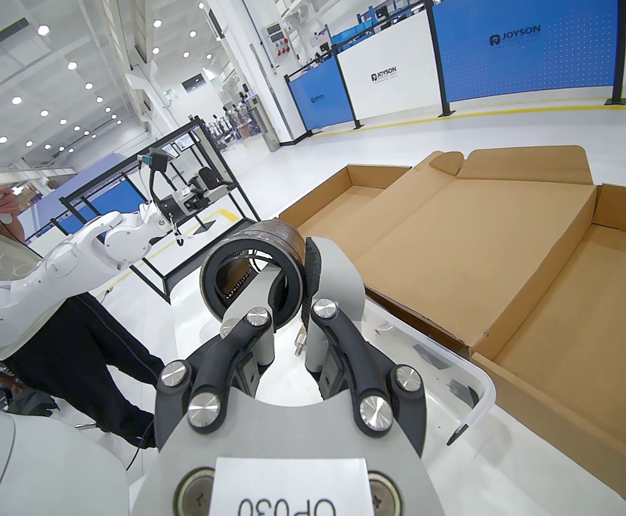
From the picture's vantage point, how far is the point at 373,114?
3271mm

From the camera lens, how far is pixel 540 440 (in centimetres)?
19.6

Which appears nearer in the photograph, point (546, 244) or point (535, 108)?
point (546, 244)

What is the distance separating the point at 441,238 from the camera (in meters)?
0.350

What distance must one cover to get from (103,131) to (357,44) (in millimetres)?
5098

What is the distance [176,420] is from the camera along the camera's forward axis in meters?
0.065

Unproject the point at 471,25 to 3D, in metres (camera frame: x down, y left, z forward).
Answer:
(-2.208, -1.564, 1.891)

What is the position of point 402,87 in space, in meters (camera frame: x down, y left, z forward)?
(-2.175, -1.236, 2.748)

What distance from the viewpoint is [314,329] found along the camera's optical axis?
9.2cm

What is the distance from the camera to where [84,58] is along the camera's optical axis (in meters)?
3.638

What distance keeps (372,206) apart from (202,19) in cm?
604.5

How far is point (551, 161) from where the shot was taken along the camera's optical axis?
314 mm

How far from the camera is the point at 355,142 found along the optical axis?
307.9 cm

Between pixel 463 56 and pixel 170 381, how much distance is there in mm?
3371

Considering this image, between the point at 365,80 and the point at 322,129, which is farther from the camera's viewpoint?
the point at 322,129

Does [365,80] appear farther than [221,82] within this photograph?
No

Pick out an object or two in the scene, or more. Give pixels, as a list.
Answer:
- metal ring (280, 235)

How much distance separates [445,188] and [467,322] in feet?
1.007
